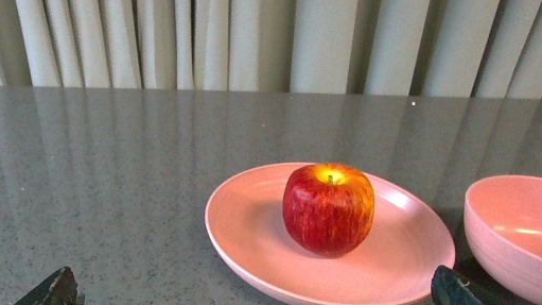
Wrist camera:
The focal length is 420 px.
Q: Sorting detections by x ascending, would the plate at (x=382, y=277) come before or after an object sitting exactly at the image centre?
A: After
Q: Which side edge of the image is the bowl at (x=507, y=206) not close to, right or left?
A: Left
